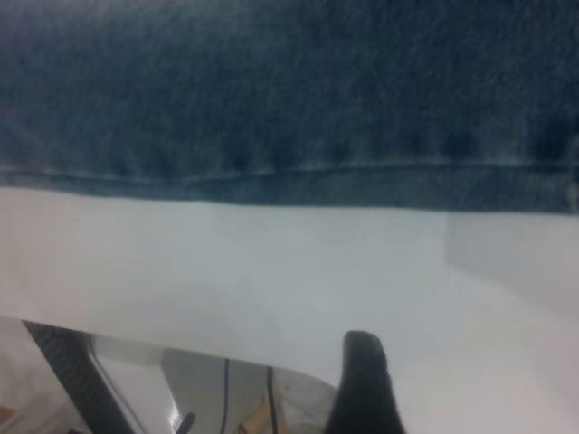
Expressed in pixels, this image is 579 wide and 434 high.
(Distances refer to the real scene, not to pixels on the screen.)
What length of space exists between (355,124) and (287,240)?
59mm

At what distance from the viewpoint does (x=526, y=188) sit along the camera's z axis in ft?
0.51

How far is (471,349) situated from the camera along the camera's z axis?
0.19 metres

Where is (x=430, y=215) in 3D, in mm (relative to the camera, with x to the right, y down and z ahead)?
(47, -2, 179)

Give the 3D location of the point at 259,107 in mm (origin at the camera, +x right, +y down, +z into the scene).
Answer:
(-9, -38, 184)

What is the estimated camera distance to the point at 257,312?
23.6 centimetres

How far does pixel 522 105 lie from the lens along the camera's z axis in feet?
0.48

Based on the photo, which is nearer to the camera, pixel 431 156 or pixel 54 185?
pixel 431 156

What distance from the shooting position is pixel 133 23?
0.19 m

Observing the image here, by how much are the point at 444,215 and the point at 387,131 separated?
0.110 ft

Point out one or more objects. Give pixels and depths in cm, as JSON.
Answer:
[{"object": "hem", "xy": [289, 177], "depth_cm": 19.0}]

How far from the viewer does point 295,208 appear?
7.96 inches

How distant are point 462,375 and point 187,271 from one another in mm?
122

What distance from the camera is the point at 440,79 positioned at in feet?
0.51

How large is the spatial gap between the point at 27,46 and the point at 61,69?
0.02 metres

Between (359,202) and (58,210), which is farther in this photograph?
(58,210)

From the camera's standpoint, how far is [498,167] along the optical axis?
157 millimetres
